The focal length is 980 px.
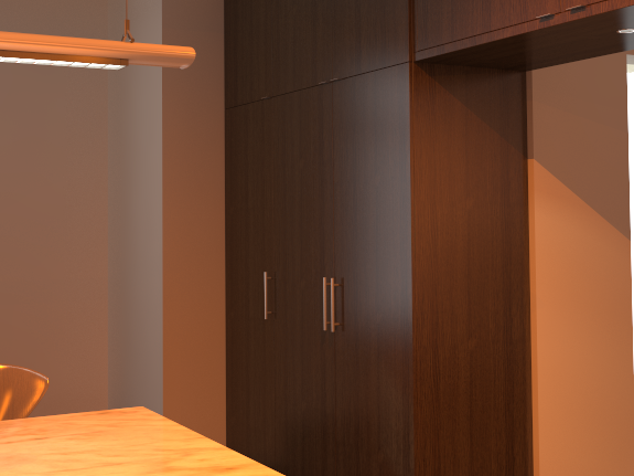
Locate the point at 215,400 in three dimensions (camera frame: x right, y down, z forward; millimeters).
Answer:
(-596, 948, 5799)

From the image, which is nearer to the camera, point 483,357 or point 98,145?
point 483,357

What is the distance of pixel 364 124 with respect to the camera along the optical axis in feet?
14.5

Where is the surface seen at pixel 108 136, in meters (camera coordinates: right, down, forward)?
(-1.40, -0.68, 6.51)

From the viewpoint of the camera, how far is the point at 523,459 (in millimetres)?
4426

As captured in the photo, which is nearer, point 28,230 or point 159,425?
point 159,425

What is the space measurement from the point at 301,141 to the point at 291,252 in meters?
0.58

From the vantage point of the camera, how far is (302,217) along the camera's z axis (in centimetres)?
496

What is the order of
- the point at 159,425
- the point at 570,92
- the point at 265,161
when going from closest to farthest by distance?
the point at 159,425 → the point at 570,92 → the point at 265,161

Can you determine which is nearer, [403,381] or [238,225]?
[403,381]

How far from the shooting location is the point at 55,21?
6360 millimetres

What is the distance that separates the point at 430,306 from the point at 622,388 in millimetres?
1155

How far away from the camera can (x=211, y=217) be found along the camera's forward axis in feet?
18.9

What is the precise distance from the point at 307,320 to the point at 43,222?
2292 mm

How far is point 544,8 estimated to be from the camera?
3.42 m

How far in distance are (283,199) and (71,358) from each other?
2.18 meters

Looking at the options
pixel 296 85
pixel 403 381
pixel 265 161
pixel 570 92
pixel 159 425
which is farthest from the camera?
pixel 265 161

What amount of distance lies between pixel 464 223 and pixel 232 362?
6.65ft

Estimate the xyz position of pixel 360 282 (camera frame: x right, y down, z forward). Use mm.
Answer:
(196, 200, 4491)

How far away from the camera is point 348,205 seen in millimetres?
4565

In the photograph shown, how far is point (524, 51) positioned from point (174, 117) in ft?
7.94

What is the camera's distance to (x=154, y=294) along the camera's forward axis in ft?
18.8

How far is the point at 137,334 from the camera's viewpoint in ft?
19.8
